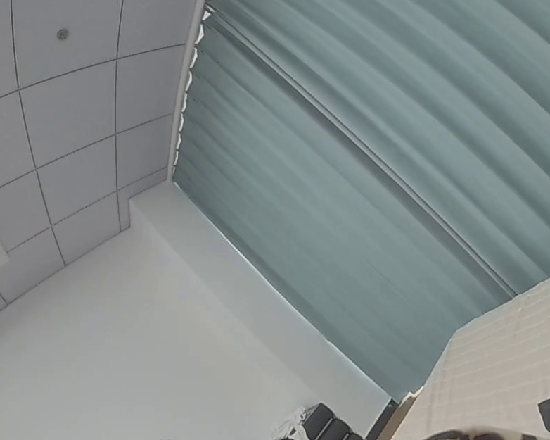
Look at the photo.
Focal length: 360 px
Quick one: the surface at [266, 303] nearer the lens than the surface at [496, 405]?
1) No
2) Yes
1) No
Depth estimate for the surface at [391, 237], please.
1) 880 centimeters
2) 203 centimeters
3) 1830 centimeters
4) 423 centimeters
2) 203 centimeters
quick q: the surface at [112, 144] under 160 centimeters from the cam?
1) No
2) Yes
1) No
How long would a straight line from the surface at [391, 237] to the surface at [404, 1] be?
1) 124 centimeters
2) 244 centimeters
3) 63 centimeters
1) 124 centimeters
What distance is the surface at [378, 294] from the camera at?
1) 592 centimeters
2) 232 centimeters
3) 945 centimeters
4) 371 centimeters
2) 232 centimeters
